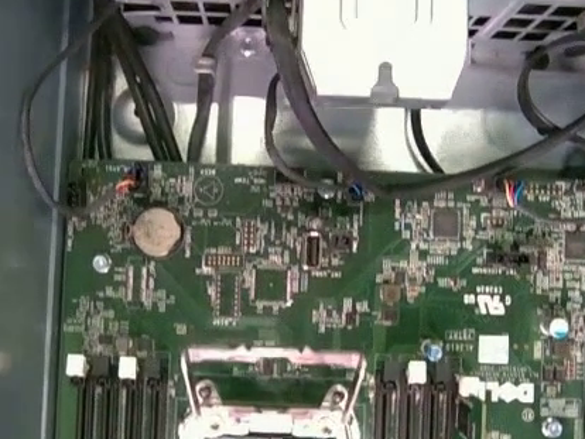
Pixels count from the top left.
Compute the depth of the point at (550,134) in camera coordinates. (Unit: cm)
23
Compute the depth of the point at (190,14) in camera coordinates. (Unit: cm)
24
Compute the depth of the point at (557,168) in camera coordinates. (Unit: cm)
26
Compute the depth of the point at (20,213) in camera coordinates. (Unit: cm)
20
